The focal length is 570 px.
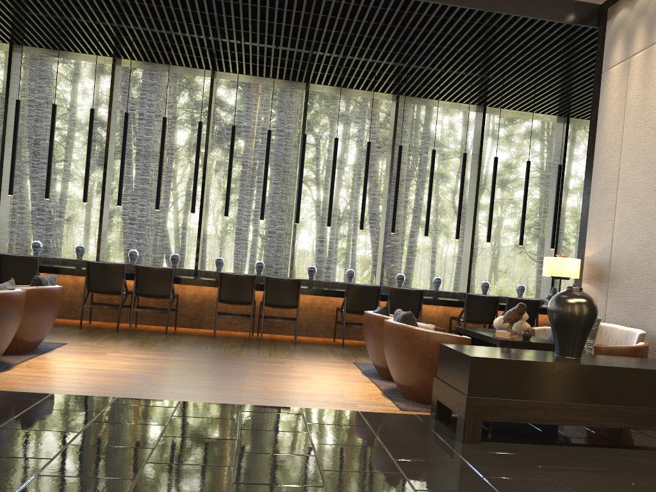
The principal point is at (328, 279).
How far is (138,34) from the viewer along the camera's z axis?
307 inches

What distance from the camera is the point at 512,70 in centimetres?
782

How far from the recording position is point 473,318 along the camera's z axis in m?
7.56

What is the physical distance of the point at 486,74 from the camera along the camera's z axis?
8.20 meters

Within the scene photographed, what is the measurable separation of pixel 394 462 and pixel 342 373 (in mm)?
2443

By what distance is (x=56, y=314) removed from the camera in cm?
514

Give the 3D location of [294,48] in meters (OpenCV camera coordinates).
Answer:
(-0.47, -3.22, 7.90)

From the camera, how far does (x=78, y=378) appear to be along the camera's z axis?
13.8 ft

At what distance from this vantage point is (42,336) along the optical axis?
5057 millimetres

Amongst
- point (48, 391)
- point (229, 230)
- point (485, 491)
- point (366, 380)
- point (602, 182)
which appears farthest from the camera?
point (229, 230)

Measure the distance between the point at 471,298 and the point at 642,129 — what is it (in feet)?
9.47

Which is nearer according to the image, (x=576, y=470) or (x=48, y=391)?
(x=576, y=470)

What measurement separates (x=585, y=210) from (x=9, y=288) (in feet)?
18.7

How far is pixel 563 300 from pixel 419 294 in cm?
374

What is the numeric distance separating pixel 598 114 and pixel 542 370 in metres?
4.02

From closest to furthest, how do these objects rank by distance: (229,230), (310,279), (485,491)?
(485,491) → (310,279) → (229,230)

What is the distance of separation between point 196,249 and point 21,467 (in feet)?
22.1

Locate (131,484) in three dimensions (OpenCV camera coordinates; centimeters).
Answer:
(-81, 84, 233)

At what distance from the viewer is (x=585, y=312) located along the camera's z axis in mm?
3629

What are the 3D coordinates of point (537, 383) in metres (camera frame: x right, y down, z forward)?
(1.27, 0.63, 3.43)

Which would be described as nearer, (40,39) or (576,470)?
(576,470)

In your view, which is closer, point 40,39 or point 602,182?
point 602,182

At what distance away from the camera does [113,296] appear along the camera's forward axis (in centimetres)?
766
